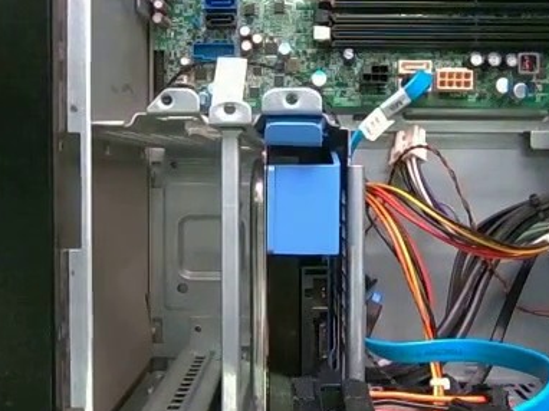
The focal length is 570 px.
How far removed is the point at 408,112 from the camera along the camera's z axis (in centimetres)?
31.0

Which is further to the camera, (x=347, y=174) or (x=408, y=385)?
(x=408, y=385)

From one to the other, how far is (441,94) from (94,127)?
19.7 centimetres

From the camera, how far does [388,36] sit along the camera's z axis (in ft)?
0.962

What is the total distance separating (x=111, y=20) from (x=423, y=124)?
6.69 inches

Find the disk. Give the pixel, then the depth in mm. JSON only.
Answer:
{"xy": [303, 265], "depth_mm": 172}

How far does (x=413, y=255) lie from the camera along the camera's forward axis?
24.8cm

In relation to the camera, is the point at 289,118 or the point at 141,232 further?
the point at 141,232

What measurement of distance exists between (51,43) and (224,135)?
0.174ft

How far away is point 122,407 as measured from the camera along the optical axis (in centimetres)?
24.7

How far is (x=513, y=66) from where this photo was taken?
0.961ft

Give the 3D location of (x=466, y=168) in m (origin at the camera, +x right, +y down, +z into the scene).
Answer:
(0.107, -0.021, 0.314)

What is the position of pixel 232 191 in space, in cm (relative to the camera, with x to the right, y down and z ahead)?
(-1.3, -0.4, 17.0)

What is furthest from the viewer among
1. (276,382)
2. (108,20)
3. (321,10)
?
(321,10)

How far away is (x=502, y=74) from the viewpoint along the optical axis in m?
0.297

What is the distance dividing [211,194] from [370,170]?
0.090m

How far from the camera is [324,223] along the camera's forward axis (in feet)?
0.546

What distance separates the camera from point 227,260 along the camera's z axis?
172 mm
